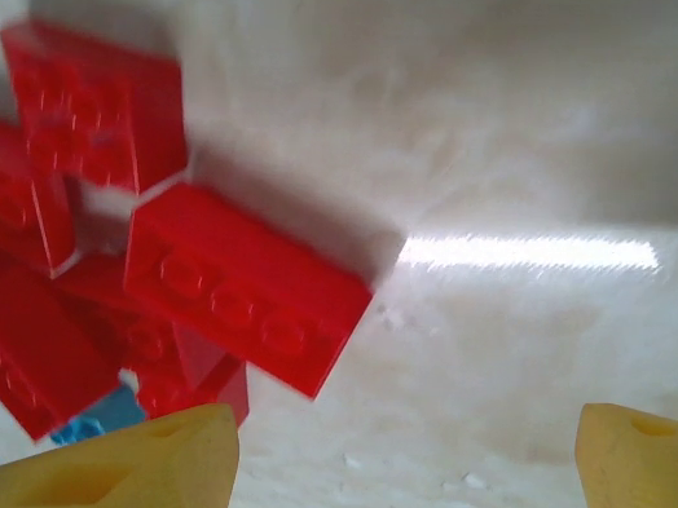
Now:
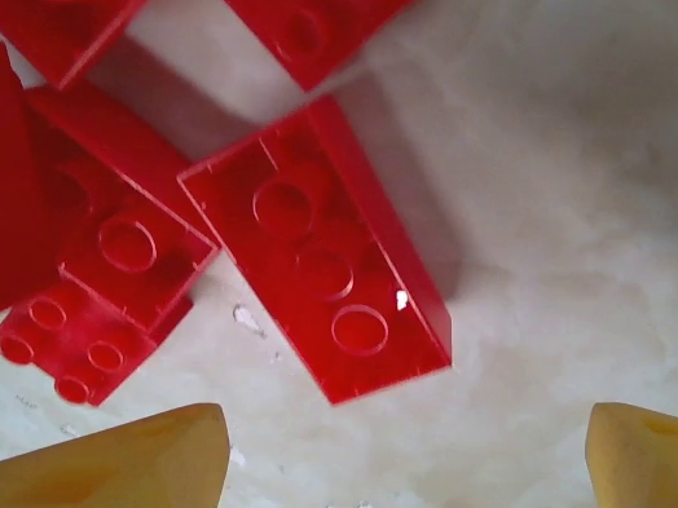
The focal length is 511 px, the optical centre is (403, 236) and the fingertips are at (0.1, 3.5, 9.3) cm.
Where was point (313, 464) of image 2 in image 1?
[403, 452]
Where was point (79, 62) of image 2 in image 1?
[47, 252]
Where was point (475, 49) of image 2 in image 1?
[237, 86]
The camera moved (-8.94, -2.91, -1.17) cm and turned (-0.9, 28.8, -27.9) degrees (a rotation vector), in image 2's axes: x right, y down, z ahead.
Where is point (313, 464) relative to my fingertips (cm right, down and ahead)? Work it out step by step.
Match in image 1: (403, 452)
Lens distortion: small
With the camera's turn undone = (403, 452) rotated by (0.9, -28.8, 27.9) degrees = (5, 384)
Disparity in x = 5 - 313 = -308 px
Pixels from centre = 5 - 403 = -398 px
Depth = (focal length × move right - pixels from centre × move ahead) / disparity = (511 × (-8.94) - (-398) × (-1.17)) / (-308) = (-4568.34 - 465.66) / (-308) = -5034 / (-308) = 16.3 cm
Right of the camera = (x - centre x) × depth / focal length = (313 - 403) × 16.3 / 511 = -2.9 cm
Down from the camera = (y - centre y) × depth / focal length = (464 - 236) × 16.3 / 511 = 7.3 cm
From the fingertips = (right, down, depth) - fingertips = (-2.9, 7.3, 16.3) - (0.1, 3.5, 9.3) = (-3.0, 3.8, 7.0) cm
Between the fingers? no
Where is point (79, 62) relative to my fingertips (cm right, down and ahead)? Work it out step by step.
Match in image 1: (47, 252)
Lens distortion: small
With the camera's turn undone = (47, 252) rotated by (0.9, -28.8, 27.9) degrees = (-531, -148)
Disparity in x = -531 - 79 = -610 px
Pixels from centre = -531 - 403 = -934 px
Depth = (focal length × move right - pixels from centre × move ahead) / disparity = (511 × (-8.94) - (-934) × (-1.17)) / (-610) = (-4568.34 - 1092.78) / (-610) = -5661.12 / (-610) = 9.3 cm
Right of the camera = (x - centre x) × depth / focal length = (79 - 403) × 9.3 / 511 = -5.9 cm
Down from the camera = (y - centre y) × depth / focal length = (62 - 236) × 9.3 / 511 = -3.2 cm
From the fingertips = (right, down, depth) - fingertips = (-5.9, -3.2, 9.3) - (0.1, 3.5, 9.3) = (-6.0, -6.7, 0.0) cm
Between the fingers? no
